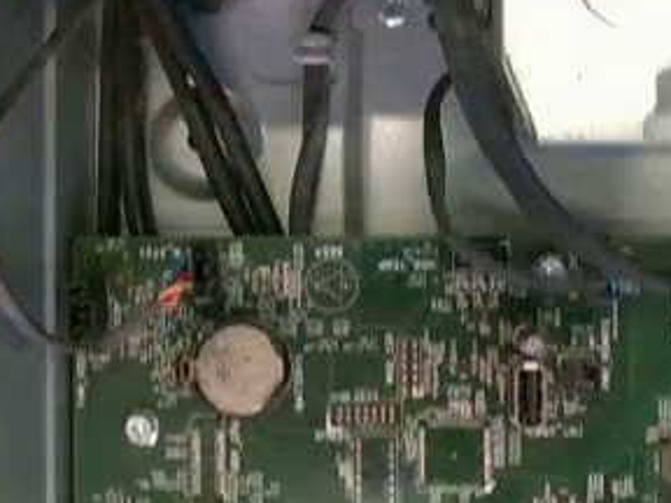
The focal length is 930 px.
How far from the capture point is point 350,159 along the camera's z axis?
231mm

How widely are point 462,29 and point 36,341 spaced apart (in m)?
0.120

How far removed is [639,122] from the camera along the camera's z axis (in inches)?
5.11

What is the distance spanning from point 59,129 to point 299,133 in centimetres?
5.6

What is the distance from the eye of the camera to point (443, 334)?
8.39 inches

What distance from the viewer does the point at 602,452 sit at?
208 millimetres

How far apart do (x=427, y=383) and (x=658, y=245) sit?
0.205ft

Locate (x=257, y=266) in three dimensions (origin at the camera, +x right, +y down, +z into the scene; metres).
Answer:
(-0.017, 0.004, 0.219)

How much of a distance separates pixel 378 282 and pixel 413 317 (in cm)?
1.1

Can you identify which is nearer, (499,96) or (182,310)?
(499,96)

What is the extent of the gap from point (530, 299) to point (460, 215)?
0.093 ft

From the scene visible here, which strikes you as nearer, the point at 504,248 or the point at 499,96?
the point at 499,96

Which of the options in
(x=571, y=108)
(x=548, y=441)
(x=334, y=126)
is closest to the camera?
(x=571, y=108)

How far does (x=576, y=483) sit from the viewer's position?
0.683ft

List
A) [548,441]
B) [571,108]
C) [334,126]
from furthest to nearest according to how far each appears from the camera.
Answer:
1. [334,126]
2. [548,441]
3. [571,108]

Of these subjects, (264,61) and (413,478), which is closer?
(413,478)

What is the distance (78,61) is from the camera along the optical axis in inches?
9.06

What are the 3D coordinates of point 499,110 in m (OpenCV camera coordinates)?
(0.026, -0.022, 0.143)

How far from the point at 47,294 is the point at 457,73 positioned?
0.114 meters

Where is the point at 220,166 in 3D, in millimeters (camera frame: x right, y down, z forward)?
(-27, -20, 229)

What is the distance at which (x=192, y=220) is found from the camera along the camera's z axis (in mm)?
237

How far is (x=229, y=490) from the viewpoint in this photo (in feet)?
0.713

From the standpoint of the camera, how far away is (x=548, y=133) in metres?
0.131
